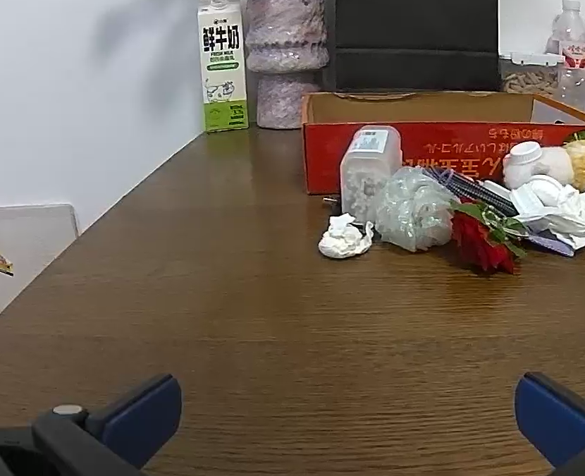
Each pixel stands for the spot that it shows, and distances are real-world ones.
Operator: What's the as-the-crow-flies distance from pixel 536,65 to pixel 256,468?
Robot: about 75.5 centimetres
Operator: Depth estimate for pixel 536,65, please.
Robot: about 73.3 centimetres
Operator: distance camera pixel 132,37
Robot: about 91.1 centimetres
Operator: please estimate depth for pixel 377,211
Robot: about 38.6 centimetres
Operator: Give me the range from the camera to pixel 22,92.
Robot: about 98.1 centimetres
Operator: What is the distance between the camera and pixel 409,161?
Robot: about 49.7 centimetres
